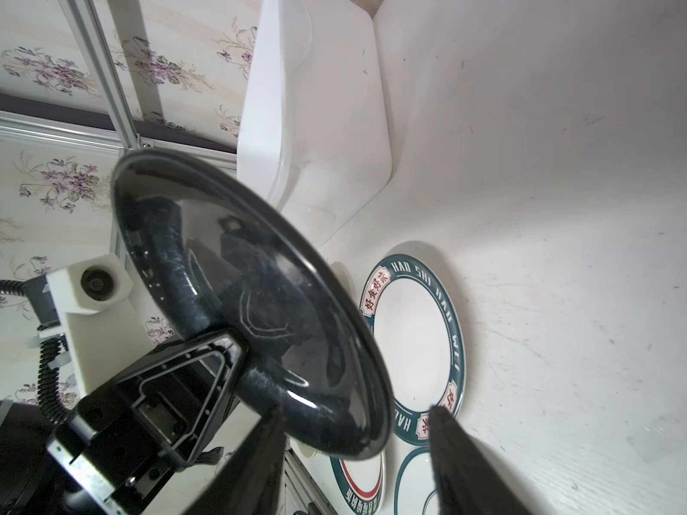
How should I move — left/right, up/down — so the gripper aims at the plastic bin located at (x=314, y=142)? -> Left by 1.5 inches, up by 2.1 inches.
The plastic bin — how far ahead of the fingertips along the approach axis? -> 9.5 inches.
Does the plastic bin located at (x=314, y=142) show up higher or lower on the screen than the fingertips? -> Higher.
